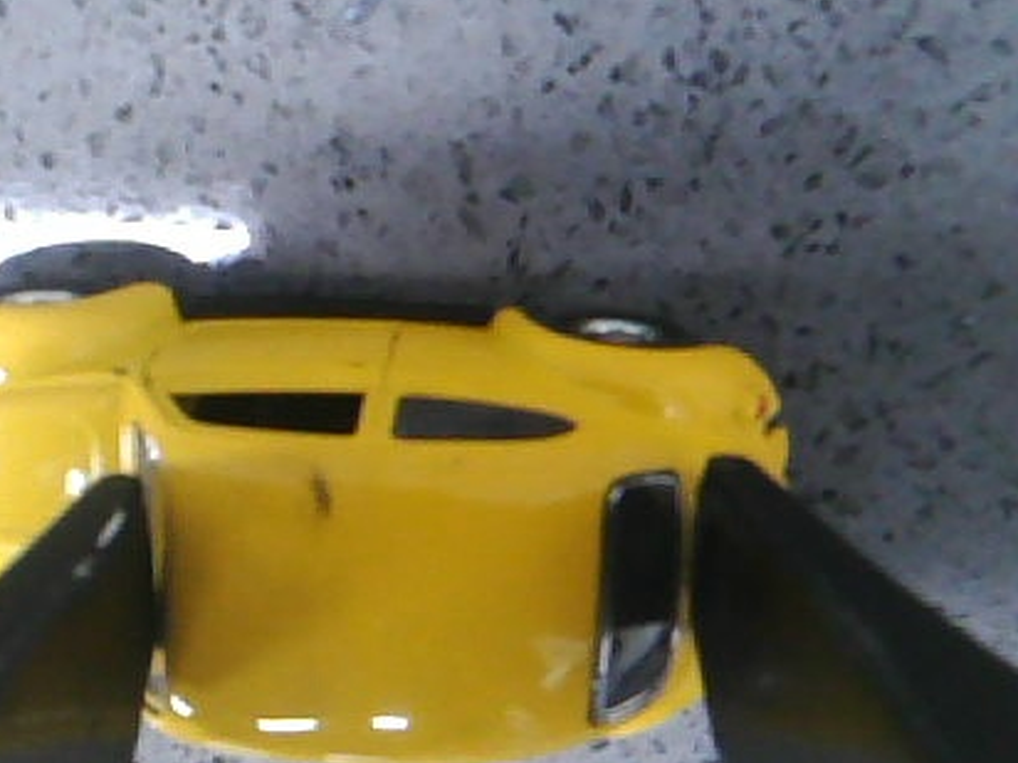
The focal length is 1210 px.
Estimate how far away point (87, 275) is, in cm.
14.9
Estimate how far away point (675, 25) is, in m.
0.139
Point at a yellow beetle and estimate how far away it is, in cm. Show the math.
Pixel: (418, 522)
Endpoints: (316, 758), (348, 320)
Size in pixels = sqrt((348 - 316)^2 + (758 - 320)^2) = 439 px
Actual size: about 4.2 cm
Depth = focal length * actual size / size in pixels = 1210 * 4.2 / 439 = 11.6 cm
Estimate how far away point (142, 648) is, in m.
0.108
